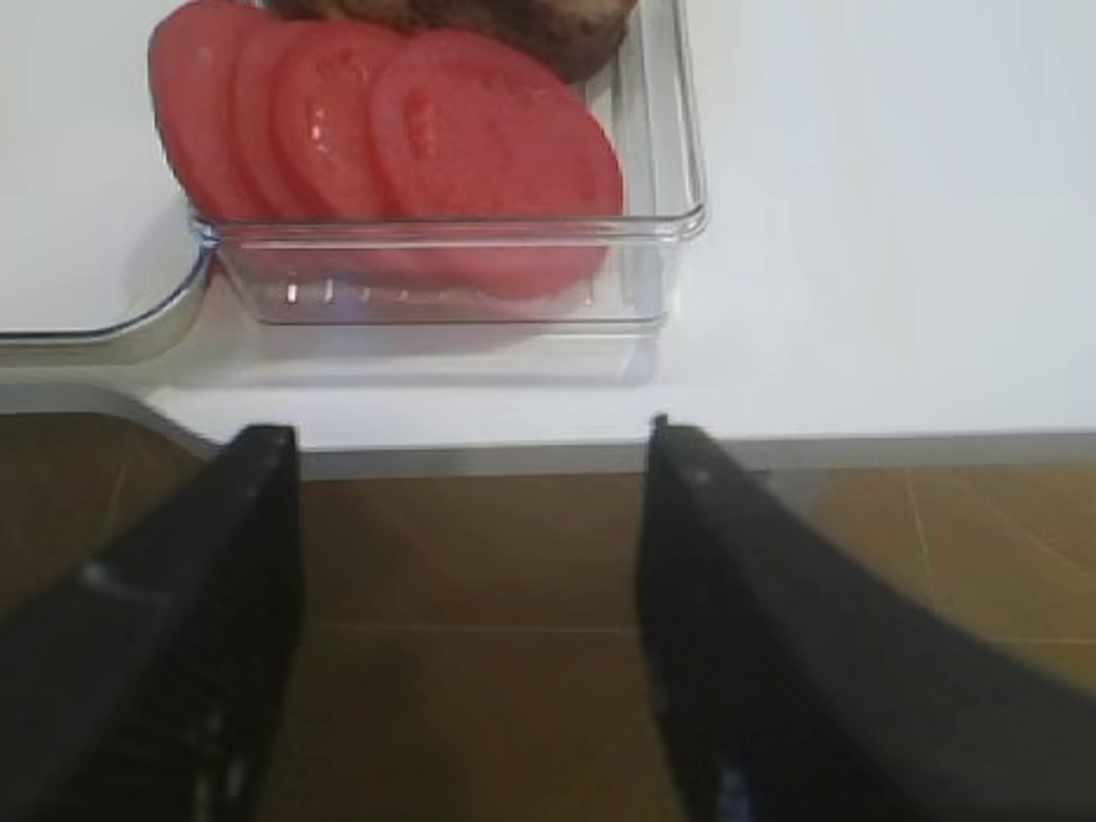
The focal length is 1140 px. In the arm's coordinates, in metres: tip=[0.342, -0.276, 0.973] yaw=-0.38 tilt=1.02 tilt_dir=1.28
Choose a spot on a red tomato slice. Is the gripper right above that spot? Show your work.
Red tomato slice: pixel (193, 50)
Where the gripper would land: (565, 817)
Gap right in the image ≈ -0.086 m
Gap up in the image ≈ 0.176 m
Image right, in the arm's axes = (cos(yaw), sin(yaw)) = (cos(-0.38), sin(-0.38)) = (0.929, -0.371)
Image up, in the arm's axes = (-sin(yaw), cos(yaw)) = (0.371, 0.929)
Move = gap right · image right + gap up · image up = -0.086 · (0.929, -0.371) + 0.176 · (0.371, 0.929) = (-0.015, 0.195) m
New position = tip + move = (0.342, -0.276) + (-0.015, 0.195) = (0.327, -0.081) m
Length of the move = √((-0.015)² + 0.195²) = 0.196 m
Lined up (within 0.02 m)? 0.196 ≥ 0.02, so no
